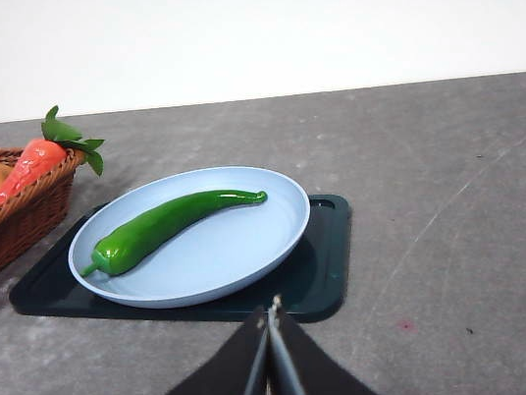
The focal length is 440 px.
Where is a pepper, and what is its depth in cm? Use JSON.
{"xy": [137, 238], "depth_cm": 35.6}
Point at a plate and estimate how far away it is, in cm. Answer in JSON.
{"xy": [236, 246], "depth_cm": 36.8}
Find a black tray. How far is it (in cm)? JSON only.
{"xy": [310, 278], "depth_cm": 32.7}
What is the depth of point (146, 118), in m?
0.74
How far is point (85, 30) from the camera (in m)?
0.72
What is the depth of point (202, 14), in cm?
68.1
